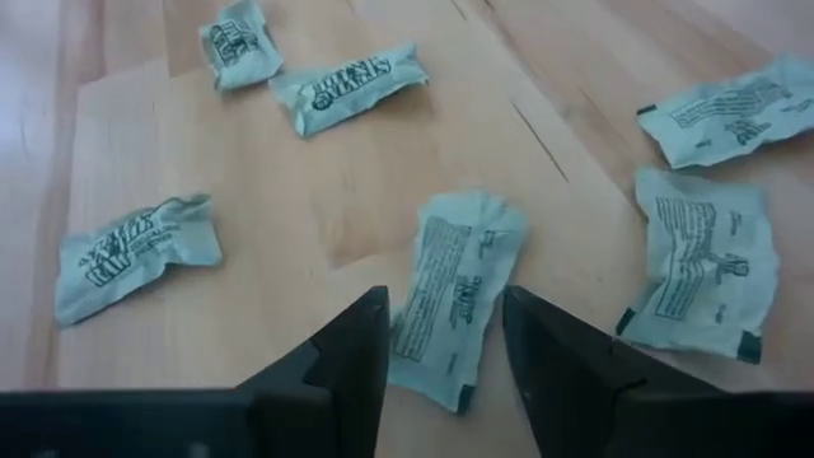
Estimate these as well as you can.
gripper advance needed to reach the pale green paper sachet at pixel 117,258 ... 2.3 cm.
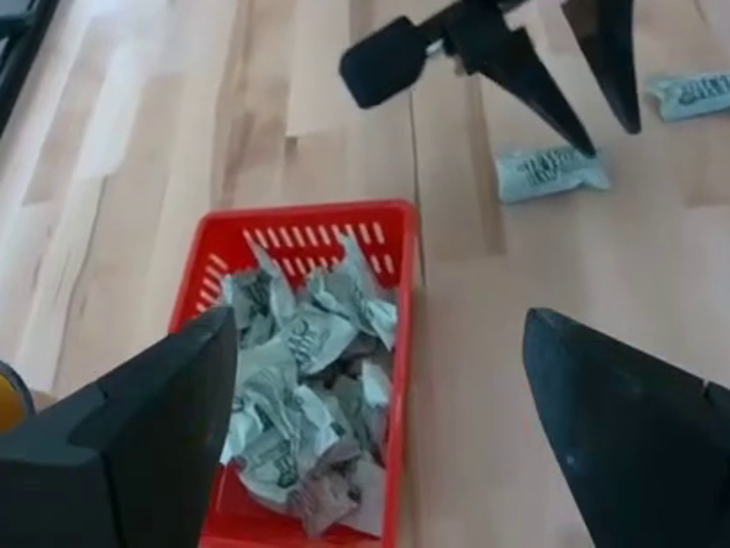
gripper advance needed to reach the red basket at pixel 295,232 ... 17.9 cm.
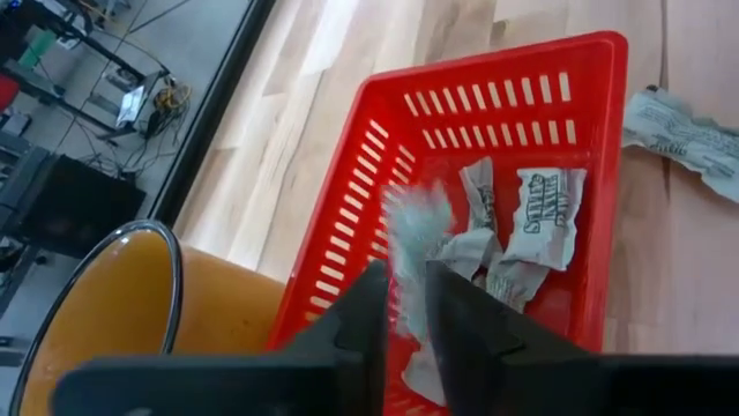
gripper advance needed to reach the red basket at pixel 522,105 ... 7.1 cm.
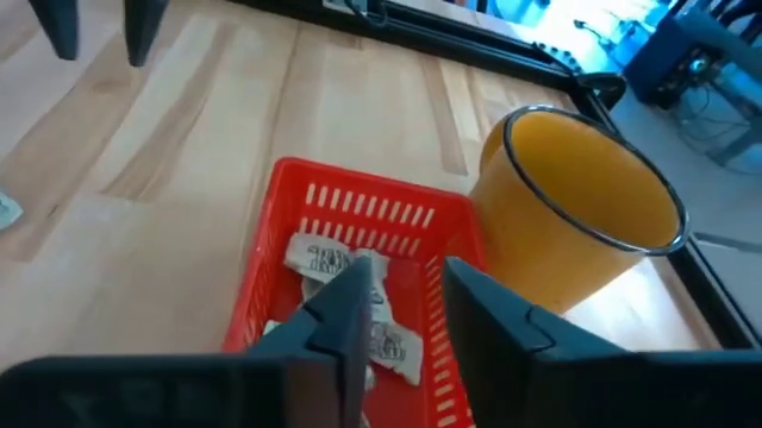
gripper advance needed to reach the amber cup at pixel 545,215 ... 7.8 cm.
